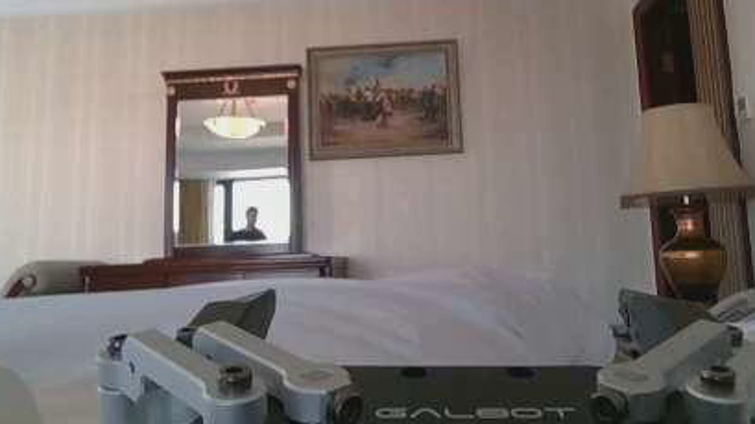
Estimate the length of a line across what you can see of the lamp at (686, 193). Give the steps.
True span ~ 56.7 cm
Opposite edges: (667, 274), (707, 106)
Apparent span = sqrt((707 - 667)**2 + (274 - 106)**2) = 173 px
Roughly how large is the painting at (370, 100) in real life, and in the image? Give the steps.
True span ~ 78.2 cm
Opposite edges: (310, 103), (459, 96)
Apparent span = sqrt((459 - 310)**2 + (103 - 96)**2) = 149 px
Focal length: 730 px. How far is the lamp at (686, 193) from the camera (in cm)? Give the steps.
Depth = focal length * true span / apparent span = 730 * 56.7 / 173 = 239.3 cm
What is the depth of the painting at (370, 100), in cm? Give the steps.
Depth = focal length * true span / apparent span = 730 * 78.2 / 149 = 383.1 cm
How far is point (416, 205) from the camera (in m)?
3.695
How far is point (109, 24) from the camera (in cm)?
394.7
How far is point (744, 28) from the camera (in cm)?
239.4
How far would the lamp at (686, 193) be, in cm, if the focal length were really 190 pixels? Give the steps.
Depth = focal length * true span / apparent span = 190 * 56.7 / 173 = 62.3 cm
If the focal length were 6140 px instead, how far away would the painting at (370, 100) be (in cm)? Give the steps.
Depth = focal length * true span / apparent span = 6140 * 78.2 / 149 = 3222.5 cm
